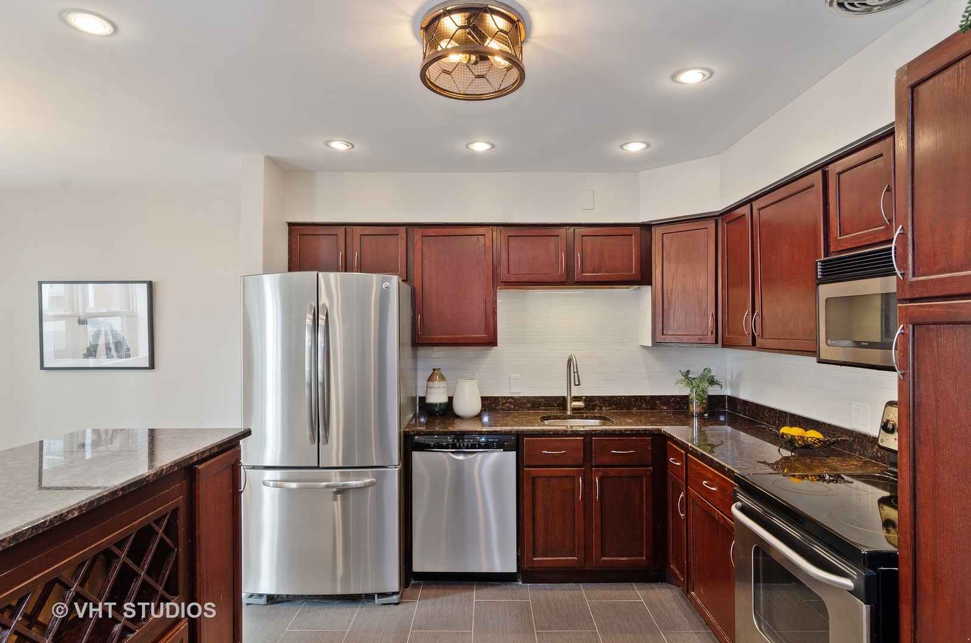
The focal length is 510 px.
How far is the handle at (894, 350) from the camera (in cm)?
124.5
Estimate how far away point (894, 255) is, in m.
1.24
